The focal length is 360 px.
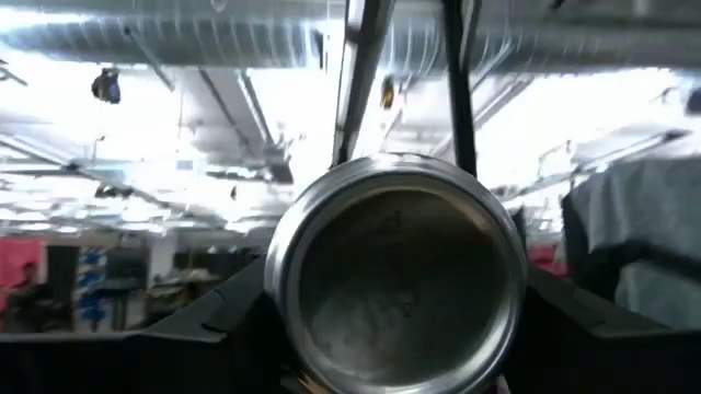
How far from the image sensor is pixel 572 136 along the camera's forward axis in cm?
370.9

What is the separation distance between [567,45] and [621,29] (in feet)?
1.09

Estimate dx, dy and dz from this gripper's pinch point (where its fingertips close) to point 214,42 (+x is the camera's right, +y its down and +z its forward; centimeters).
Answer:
(-87.8, -100.6, 209.6)

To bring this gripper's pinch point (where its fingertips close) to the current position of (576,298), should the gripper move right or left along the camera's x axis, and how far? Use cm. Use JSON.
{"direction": "right", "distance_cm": 3.4}

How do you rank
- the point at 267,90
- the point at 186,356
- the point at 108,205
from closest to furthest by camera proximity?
the point at 186,356 < the point at 267,90 < the point at 108,205

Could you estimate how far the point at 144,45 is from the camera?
2176 mm

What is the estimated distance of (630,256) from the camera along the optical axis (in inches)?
85.96

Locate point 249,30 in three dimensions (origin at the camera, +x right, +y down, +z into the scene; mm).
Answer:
(-636, -1041, 2163)

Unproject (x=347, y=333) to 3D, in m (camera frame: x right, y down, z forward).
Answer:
(-0.001, 0.029, 0.078)

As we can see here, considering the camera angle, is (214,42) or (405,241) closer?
(405,241)

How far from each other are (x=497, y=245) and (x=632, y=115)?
14.326 feet

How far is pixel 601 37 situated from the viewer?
89.03 inches

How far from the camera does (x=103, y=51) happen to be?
2180 mm

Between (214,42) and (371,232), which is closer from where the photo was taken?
(371,232)

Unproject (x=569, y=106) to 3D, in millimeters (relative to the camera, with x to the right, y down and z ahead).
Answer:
(2035, -878, 3315)

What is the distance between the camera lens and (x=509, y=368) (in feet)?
0.27

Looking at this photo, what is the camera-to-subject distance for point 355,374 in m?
0.08

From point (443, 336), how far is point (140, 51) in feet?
8.86

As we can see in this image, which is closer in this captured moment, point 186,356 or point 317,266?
point 186,356

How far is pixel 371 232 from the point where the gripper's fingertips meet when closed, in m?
0.04

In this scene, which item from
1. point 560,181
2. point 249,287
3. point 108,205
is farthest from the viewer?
point 108,205

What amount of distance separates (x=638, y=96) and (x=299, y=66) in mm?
3050

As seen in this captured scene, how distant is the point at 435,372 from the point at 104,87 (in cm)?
379.2

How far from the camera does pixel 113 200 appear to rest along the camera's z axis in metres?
4.98

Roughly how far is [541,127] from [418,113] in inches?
49.53

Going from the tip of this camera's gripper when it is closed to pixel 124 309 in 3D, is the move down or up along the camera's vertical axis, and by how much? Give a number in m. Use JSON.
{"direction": "down", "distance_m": 1.532}

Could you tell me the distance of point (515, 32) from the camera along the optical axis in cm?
218.3
